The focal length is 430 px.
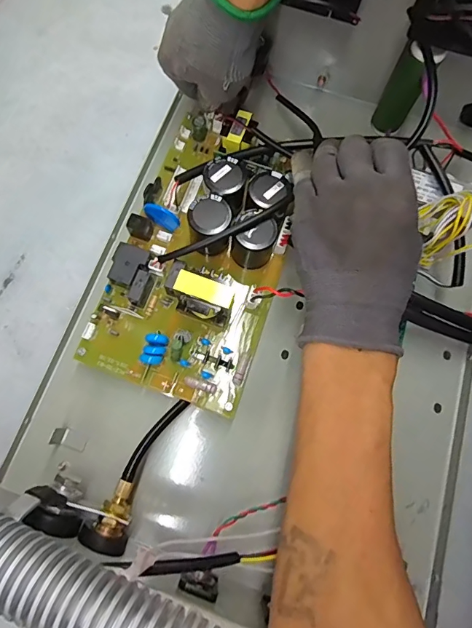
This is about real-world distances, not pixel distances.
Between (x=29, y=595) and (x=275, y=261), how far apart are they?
0.879 ft

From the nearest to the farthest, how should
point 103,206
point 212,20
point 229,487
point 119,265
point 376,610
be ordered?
point 376,610
point 212,20
point 119,265
point 229,487
point 103,206

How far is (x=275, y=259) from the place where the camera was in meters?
0.368

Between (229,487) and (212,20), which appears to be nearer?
(212,20)

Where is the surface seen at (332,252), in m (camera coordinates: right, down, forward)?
(0.062, -0.041, 0.276)

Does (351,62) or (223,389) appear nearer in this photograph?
(223,389)

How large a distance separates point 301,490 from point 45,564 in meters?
0.133

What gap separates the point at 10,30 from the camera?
17.39 inches

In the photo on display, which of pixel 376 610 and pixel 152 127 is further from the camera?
pixel 152 127

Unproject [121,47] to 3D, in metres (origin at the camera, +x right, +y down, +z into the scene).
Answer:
(-0.127, -0.296, 0.445)

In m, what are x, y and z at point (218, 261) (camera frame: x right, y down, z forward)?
(-0.015, -0.047, 0.370)

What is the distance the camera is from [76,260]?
397mm

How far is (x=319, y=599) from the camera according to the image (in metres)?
0.229

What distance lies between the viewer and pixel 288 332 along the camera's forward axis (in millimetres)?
397

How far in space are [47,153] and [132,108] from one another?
0.327 ft

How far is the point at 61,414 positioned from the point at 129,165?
0.242 metres

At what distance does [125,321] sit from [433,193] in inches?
10.28

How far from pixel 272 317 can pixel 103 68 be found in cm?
32.7

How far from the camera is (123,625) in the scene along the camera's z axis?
0.196m

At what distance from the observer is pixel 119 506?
1.000 ft

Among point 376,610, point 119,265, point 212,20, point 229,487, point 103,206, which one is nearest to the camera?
point 376,610

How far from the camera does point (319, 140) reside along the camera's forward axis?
0.349 meters

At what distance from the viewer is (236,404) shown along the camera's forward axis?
0.341m
